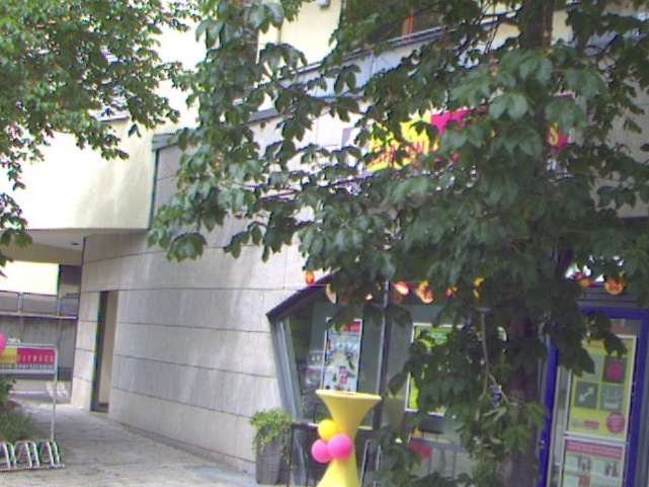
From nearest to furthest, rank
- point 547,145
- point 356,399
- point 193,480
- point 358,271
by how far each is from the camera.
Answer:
point 547,145 < point 358,271 < point 356,399 < point 193,480

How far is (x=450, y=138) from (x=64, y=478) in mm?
7294

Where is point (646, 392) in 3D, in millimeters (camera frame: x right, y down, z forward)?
(2701, 1190, 8182)

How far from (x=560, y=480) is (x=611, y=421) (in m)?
1.15

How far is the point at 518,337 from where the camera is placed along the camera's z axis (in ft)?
20.2

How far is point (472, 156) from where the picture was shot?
427cm

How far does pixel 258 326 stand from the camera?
1210cm

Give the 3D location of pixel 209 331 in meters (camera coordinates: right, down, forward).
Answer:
(-1.50, 1.12, 13.11)

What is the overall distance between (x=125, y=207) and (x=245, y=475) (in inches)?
221

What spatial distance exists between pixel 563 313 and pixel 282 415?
19.6 ft

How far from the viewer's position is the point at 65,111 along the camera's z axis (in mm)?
9475

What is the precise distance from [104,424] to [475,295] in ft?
36.1

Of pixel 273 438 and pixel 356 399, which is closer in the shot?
pixel 356 399

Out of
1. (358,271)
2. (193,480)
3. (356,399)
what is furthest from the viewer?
(193,480)

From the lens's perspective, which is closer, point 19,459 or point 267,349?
point 19,459

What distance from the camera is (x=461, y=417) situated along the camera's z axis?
5617mm

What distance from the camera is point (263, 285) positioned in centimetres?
1215

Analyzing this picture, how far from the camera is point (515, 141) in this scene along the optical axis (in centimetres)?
405

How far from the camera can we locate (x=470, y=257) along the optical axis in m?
5.14

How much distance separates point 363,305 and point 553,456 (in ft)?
11.5

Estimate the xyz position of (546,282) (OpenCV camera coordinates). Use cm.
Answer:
(120, 21, 539)

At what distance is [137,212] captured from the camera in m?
15.5

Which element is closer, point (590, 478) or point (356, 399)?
point (590, 478)
